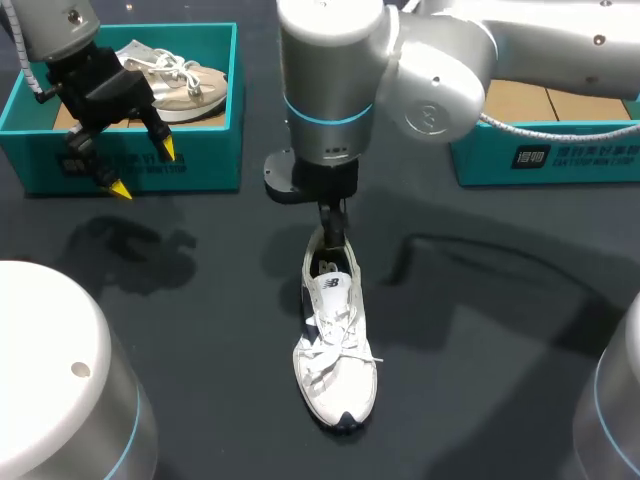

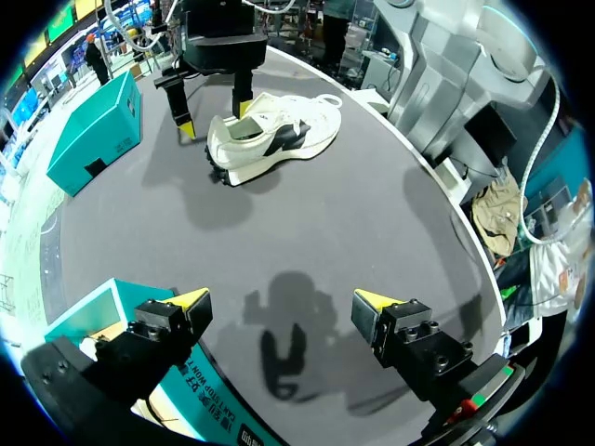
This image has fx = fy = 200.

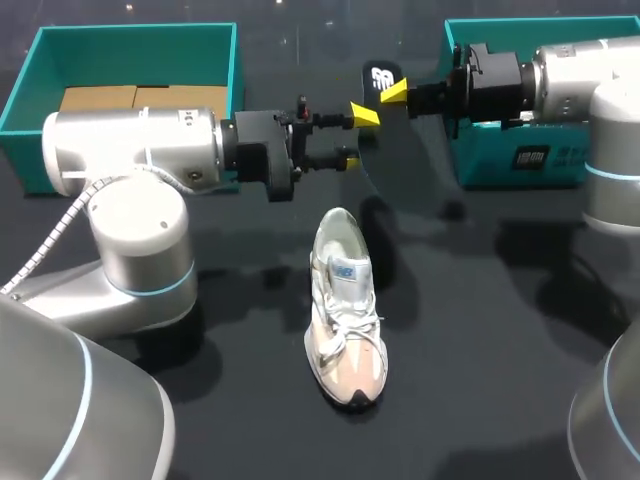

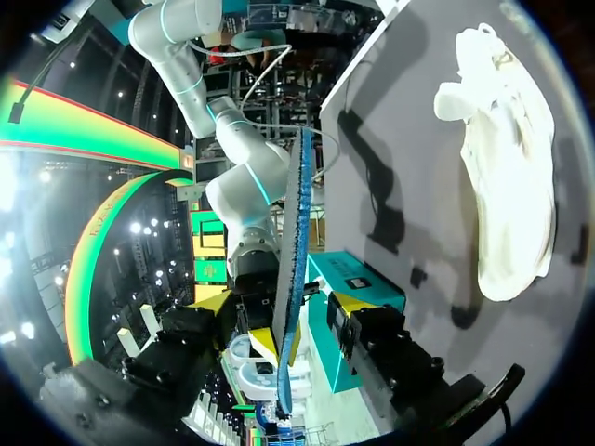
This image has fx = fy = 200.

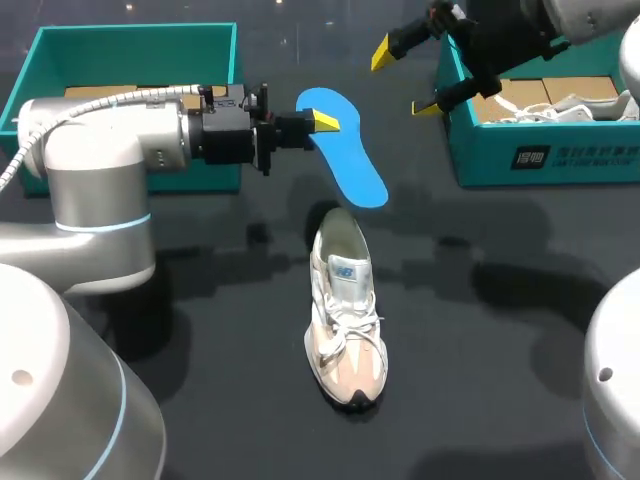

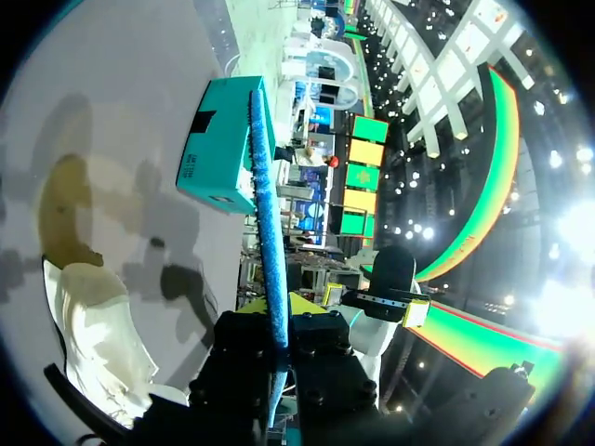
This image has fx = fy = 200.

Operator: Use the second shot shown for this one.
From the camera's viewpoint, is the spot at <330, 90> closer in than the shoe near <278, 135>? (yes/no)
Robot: no
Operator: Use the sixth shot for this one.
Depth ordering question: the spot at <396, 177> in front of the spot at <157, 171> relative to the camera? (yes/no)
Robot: no
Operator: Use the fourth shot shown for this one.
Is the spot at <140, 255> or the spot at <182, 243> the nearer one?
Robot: Going with the spot at <140, 255>.
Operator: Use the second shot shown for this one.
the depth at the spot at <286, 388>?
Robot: 22.1 cm from the camera.
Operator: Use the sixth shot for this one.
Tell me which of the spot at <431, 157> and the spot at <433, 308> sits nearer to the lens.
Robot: The spot at <433, 308>, by the look of it.
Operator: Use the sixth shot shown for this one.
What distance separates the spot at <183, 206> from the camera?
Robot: 39.9 cm or so.
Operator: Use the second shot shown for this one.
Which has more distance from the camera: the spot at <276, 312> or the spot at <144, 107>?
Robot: That would be the spot at <144, 107>.
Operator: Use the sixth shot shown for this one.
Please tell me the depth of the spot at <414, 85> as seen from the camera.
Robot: The spot at <414, 85> sits about 435.7 cm away.
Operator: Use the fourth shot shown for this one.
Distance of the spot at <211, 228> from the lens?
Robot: Looks like 249.6 cm.
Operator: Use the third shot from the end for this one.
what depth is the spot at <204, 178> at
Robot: 213.7 cm or so.
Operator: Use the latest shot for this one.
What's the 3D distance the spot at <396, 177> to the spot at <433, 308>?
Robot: Roughly 458.9 cm.
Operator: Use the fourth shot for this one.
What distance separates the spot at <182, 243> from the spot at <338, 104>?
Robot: That's roughly 684.4 cm.
